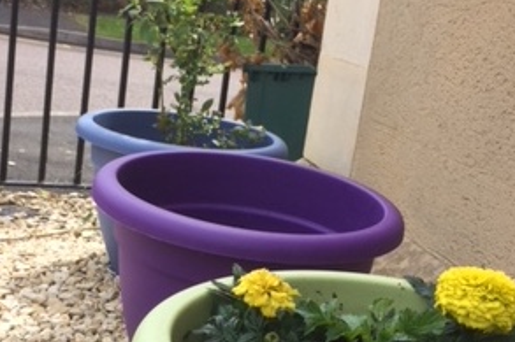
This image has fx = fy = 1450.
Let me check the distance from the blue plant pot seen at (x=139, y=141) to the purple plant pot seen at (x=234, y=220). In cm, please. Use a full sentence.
The vector from the blue plant pot seen at (x=139, y=141) to the purple plant pot seen at (x=234, y=220) has a length of 25.0 cm.
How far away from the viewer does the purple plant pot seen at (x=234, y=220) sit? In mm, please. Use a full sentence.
Along the camera's viewing axis, the purple plant pot seen at (x=234, y=220) is 2139 mm out.
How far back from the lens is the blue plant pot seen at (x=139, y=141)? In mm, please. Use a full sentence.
The distance from the camera to the blue plant pot seen at (x=139, y=141) is 2283 mm.
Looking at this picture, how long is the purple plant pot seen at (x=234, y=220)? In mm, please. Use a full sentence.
Measured along its longest side, the purple plant pot seen at (x=234, y=220) is about 396 mm.
